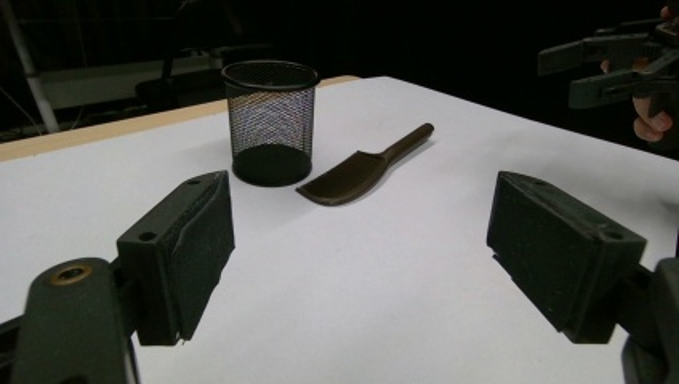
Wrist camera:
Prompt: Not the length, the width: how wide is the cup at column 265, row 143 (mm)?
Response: approx. 76 mm

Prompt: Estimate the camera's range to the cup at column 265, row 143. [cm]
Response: approx. 31.2 cm

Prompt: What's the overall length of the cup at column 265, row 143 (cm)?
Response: approx. 12.5 cm

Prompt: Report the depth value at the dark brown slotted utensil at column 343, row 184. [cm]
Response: approx. 34.3 cm

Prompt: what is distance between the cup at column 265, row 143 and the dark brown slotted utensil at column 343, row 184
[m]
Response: approx. 0.085 m

